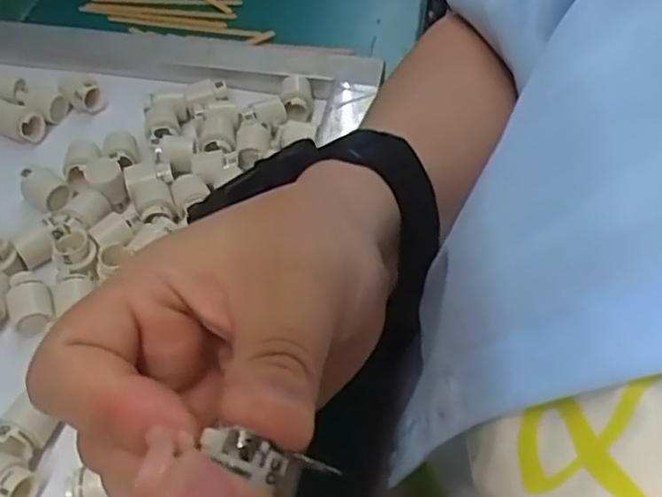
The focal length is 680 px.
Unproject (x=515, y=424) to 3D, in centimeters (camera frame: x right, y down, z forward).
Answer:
(4.8, 4.6, 17.9)

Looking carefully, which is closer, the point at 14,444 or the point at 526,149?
the point at 526,149

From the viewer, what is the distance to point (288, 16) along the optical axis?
0.70 m

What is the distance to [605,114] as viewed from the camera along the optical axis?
191 mm

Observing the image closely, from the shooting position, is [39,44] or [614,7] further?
[39,44]

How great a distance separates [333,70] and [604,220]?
28.9 cm

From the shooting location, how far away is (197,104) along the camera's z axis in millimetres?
412

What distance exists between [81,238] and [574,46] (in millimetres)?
238

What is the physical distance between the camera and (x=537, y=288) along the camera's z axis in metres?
0.19

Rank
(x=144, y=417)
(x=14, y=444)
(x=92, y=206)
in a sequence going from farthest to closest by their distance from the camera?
(x=92, y=206) → (x=14, y=444) → (x=144, y=417)

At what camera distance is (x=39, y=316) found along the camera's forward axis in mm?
309

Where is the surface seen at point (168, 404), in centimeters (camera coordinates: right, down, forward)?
(-3.5, 3.3, 14.2)

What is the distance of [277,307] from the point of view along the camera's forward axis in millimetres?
162

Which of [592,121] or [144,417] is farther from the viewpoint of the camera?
[592,121]

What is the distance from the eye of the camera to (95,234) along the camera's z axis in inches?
13.32

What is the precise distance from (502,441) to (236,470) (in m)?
0.08

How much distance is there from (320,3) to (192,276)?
581 millimetres

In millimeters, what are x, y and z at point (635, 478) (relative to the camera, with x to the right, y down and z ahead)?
(64, 49, 148)

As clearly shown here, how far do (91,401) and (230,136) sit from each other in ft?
0.87

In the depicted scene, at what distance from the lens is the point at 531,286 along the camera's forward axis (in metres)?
0.19

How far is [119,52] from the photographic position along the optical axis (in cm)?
44.5

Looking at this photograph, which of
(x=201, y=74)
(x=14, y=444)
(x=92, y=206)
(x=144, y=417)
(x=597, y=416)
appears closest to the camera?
(x=144, y=417)

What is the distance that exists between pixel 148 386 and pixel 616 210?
0.406 ft
